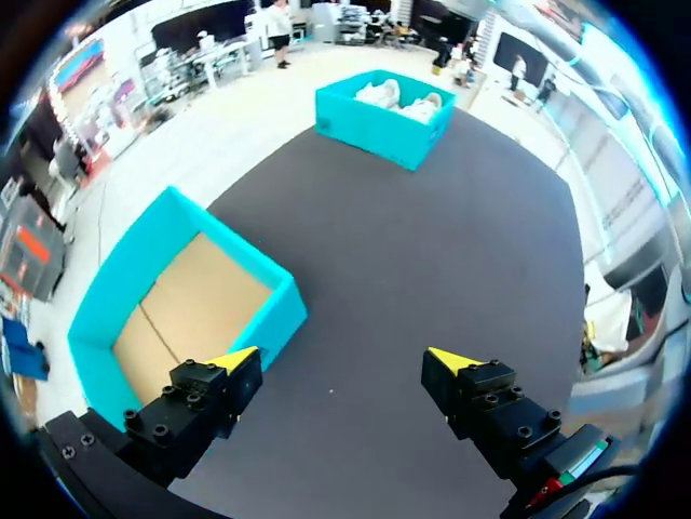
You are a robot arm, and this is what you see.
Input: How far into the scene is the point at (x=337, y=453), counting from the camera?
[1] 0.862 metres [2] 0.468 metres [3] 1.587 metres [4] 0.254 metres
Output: [4]
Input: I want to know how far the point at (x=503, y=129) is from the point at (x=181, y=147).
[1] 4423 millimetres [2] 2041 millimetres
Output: [1]
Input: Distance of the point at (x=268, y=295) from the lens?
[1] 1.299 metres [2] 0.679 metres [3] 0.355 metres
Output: [3]
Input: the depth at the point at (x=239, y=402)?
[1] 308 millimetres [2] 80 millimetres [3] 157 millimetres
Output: [2]
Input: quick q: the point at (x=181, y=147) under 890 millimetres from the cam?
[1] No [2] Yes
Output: [1]
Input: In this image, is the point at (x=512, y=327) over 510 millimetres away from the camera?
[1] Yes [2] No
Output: [2]
